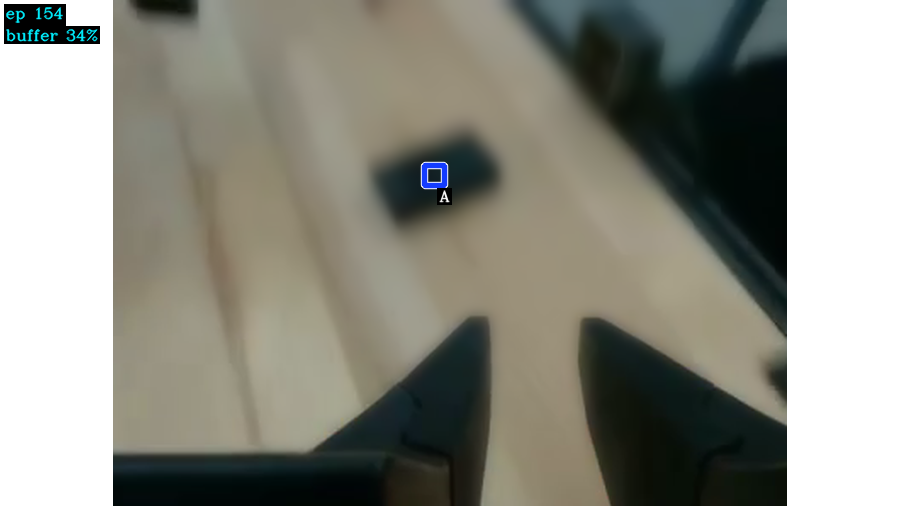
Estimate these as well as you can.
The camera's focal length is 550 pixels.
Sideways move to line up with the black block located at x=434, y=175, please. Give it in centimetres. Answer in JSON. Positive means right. {"right_cm": -3.5}
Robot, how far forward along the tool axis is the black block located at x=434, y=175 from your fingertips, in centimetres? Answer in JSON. {"result_cm": 18.1}
